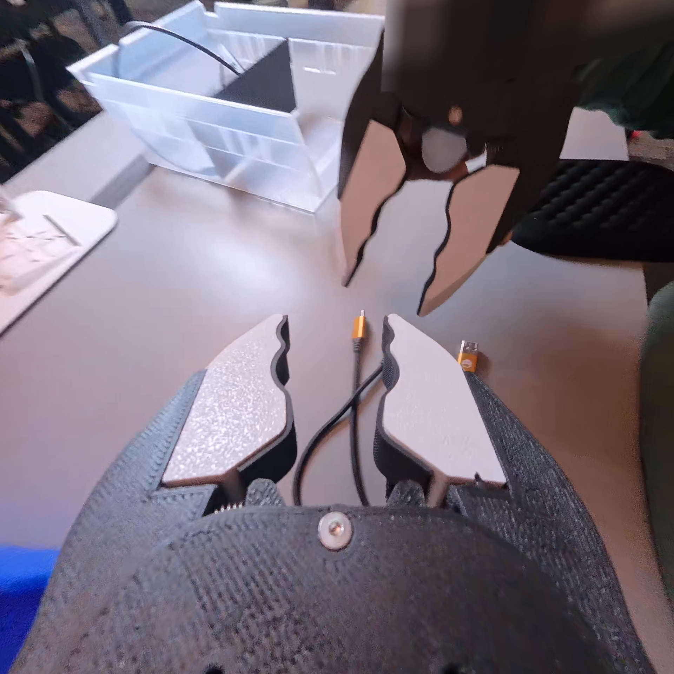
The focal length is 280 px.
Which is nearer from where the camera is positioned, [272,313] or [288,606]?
[288,606]

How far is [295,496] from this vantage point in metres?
0.19

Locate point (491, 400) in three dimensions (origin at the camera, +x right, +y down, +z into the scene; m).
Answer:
(0.045, 0.018, 0.082)

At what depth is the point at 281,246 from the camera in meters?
0.30

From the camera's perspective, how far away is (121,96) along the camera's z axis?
29.7cm

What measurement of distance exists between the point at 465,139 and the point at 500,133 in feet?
0.08

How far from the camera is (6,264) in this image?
295 mm

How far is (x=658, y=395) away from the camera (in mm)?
199

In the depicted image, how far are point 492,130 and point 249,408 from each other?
154mm

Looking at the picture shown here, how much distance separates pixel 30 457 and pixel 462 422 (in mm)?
308

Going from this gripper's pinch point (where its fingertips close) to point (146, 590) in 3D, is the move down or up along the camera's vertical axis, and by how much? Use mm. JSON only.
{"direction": "down", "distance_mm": 47}

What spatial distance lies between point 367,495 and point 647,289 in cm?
32.0

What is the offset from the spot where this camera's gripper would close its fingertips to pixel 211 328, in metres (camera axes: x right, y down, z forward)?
(-0.115, 0.002, 0.115)

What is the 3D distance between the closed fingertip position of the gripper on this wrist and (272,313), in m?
0.13

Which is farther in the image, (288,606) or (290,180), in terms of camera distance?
(290,180)

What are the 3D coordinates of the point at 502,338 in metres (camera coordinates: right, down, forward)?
(0.137, 0.002, 0.235)

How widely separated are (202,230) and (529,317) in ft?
1.13

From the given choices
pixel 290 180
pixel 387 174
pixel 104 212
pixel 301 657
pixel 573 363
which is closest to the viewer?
pixel 301 657

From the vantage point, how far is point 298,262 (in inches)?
11.41

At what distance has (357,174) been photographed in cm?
15.6

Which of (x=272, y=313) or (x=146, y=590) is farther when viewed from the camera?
(x=272, y=313)

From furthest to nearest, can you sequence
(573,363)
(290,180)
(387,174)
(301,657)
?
1. (290,180)
2. (573,363)
3. (387,174)
4. (301,657)

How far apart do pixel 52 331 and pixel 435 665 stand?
36.9 centimetres

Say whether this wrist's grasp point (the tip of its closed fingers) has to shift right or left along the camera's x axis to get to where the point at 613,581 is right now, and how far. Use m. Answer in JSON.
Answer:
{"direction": "right", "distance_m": 0.047}

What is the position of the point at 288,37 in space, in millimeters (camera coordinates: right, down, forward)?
(-61, -372, 352)

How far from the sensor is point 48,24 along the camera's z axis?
1.42 metres

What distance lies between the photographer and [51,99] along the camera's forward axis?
59.89 inches
